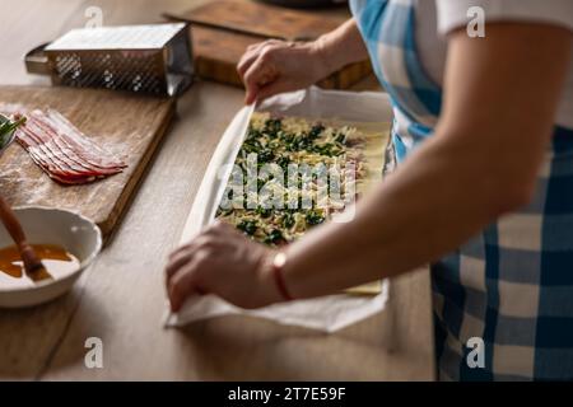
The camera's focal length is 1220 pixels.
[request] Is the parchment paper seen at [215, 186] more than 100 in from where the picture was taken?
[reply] no
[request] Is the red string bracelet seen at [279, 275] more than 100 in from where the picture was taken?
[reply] no
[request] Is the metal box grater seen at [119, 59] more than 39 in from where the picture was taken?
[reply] yes
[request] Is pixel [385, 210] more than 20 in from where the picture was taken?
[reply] yes
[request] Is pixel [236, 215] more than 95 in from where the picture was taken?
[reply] no
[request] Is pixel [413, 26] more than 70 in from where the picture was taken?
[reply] no
